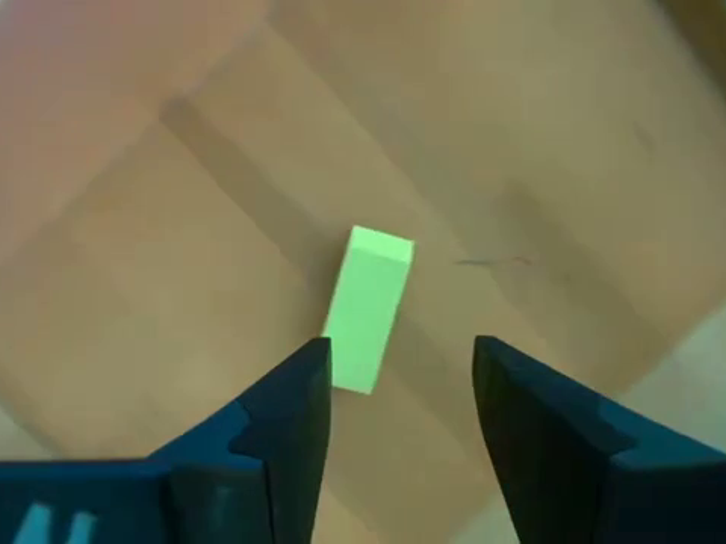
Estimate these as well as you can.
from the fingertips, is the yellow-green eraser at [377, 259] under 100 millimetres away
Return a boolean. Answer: True
